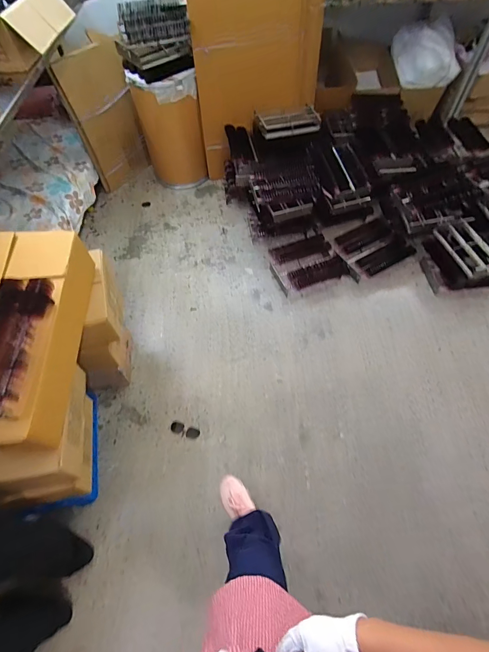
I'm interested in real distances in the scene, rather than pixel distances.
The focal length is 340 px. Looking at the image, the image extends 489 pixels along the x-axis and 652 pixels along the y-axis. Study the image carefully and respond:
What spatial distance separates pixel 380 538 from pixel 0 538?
117.0cm

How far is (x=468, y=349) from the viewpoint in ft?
4.91

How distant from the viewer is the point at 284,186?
1.65m

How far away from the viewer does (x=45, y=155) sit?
198.8 centimetres

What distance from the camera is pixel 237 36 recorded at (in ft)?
5.35

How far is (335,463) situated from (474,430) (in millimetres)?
569

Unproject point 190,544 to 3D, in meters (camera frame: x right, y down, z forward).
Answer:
(-0.181, 0.738, 1.141)

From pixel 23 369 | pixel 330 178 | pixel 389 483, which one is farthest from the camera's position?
pixel 330 178

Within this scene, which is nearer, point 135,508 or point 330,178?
point 135,508

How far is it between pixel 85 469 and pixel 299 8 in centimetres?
211.8

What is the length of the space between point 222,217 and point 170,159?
510 millimetres

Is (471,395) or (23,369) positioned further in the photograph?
(471,395)

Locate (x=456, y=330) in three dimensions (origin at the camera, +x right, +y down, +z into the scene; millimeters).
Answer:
(962, 21, 1540)

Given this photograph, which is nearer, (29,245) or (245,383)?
(29,245)

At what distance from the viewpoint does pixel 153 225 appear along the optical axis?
6.389 ft

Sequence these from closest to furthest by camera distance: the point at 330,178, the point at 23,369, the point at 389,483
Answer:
1. the point at 23,369
2. the point at 389,483
3. the point at 330,178

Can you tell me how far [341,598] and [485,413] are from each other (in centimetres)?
86.8

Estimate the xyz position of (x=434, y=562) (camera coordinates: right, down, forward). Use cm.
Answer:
(62.7, 78.1, 111.8)

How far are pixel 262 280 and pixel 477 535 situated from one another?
1.30 metres

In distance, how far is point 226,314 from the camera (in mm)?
1612

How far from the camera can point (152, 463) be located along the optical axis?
50.24 inches

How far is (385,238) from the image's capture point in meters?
1.76

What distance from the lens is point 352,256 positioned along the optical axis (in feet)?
5.54
